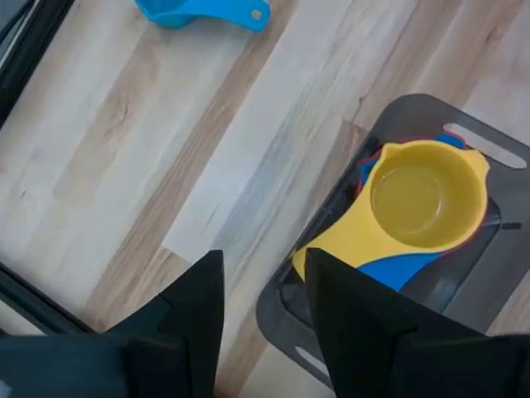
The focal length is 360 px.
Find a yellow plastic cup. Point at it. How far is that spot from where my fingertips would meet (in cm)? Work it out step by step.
Where the fingertips would meet: at (264, 265), depth ≈ 11.0 cm
Yellow plastic cup: at (415, 215), depth ≈ 29.1 cm
Forward = object depth − fingertip depth = 29.1 − 11.0 = 18.1 cm
Right of the fingertips ≈ 14.1 cm
Down from the fingertips ≈ -0.9 cm
Distance = √(forward² + right² + down²) = √(18.1² + 14.1² + (-0.9)²) = 23.0 cm
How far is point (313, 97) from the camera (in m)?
0.333
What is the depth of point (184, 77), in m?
0.358
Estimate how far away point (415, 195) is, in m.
0.291
